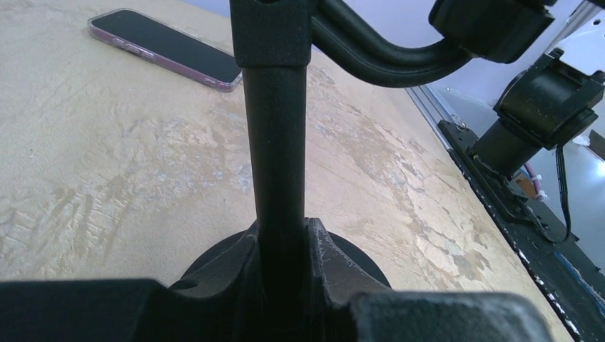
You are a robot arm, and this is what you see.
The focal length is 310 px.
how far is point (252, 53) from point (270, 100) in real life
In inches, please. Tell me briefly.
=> The actual distance between point (270, 100) and point (252, 53) is close to 0.5 inches.
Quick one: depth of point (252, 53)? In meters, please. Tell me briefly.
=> The estimated depth of point (252, 53) from the camera is 0.071 meters.
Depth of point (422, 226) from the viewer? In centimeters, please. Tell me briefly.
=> In this image, the depth of point (422, 226) is roughly 28.7 centimeters.
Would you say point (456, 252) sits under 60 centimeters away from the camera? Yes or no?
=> yes
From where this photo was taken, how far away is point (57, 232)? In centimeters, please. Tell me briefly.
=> The distance between the lens and point (57, 232) is 16.0 centimeters.
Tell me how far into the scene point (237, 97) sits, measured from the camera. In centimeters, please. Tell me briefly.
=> Point (237, 97) is at a depth of 32.1 centimeters.
